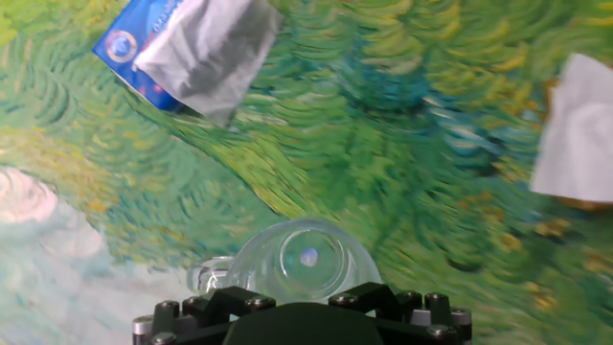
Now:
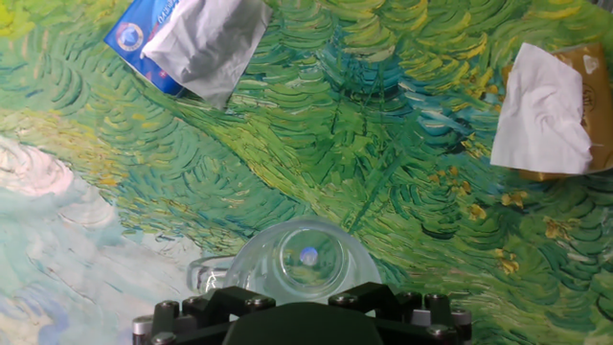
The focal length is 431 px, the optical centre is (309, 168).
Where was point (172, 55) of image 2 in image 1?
[169, 67]
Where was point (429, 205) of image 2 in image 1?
[456, 234]
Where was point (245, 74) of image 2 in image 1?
[251, 87]
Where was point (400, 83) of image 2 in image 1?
[426, 98]
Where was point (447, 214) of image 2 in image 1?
[476, 244]
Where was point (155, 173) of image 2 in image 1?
[148, 198]
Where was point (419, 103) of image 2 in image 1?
[447, 120]
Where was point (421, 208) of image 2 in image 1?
[447, 237]
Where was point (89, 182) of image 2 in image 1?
[75, 207]
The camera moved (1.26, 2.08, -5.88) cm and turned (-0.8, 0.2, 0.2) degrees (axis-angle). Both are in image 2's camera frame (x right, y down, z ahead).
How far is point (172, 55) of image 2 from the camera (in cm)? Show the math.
In image 1: (169, 67)
Lens distortion: small
Without the rotation = (169, 67) rotated by (0.8, -0.2, -0.2) degrees = (166, 61)
Disparity in x = 166 - 172 = -6 px, too small to triangulate
Depth by eye ≈ 47.3 cm
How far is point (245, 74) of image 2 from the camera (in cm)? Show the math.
In image 1: (251, 87)
Lens distortion: small
Without the rotation = (251, 87) rotated by (0.8, -0.2, -0.2) degrees = (249, 81)
Disparity in y = 81 - 74 = 7 px, too small to triangulate
Depth by eye ≈ 52.9 cm
